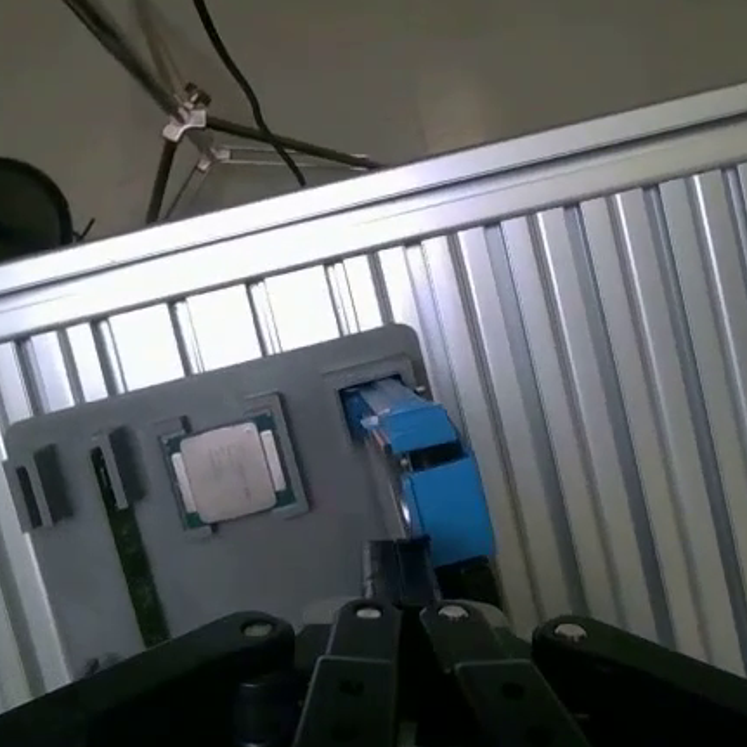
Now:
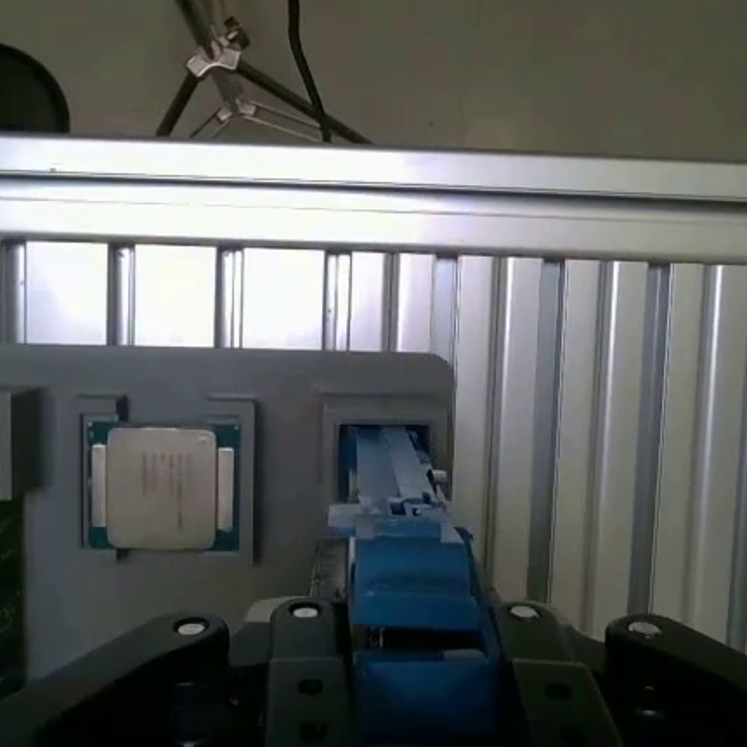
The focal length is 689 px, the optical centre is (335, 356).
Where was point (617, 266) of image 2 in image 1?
[541, 215]
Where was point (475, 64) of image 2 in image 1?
[415, 56]
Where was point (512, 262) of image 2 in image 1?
[461, 235]
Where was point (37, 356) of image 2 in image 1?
[136, 397]
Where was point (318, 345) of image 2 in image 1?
[334, 335]
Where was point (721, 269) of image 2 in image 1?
[619, 196]
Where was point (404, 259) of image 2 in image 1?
[382, 254]
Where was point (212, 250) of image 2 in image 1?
[242, 286]
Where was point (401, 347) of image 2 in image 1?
[395, 320]
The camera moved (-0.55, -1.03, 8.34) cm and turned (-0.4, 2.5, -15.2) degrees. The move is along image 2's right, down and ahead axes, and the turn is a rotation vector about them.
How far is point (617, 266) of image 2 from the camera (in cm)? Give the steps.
In image 1: (541, 215)
Lens distortion: small
With the camera's turn undone = (541, 215) rotated by (0.4, -2.5, 15.2) degrees = (539, 266)
Disparity in x = 539 - 617 = -78 px
Pixels from centre = 539 - 335 = 204 px
Depth = (focal length × move right - pixels from centre × move ahead) / disparity = (689 × (-0.55) - 204 × 8.34) / (-78) = (-378.95 - 1701.36) / (-78) = -2080.31 / (-78) = 26.7 cm
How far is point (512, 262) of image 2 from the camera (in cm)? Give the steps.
In image 1: (461, 235)
Lens distortion: small
With the camera's turn undone = (461, 235) rotated by (0.4, -2.5, 15.2) degrees = (458, 264)
Disparity in x = 458 - 512 = -54 px
Pixels from centre = 458 - 335 = 123 px
Depth = (focal length × move right - pixels from centre × move ahead) / disparity = (689 × (-0.55) - 123 × 8.34) / (-54) = (-378.95 - 1025.82) / (-54) = -1404.77 / (-54) = 26.0 cm
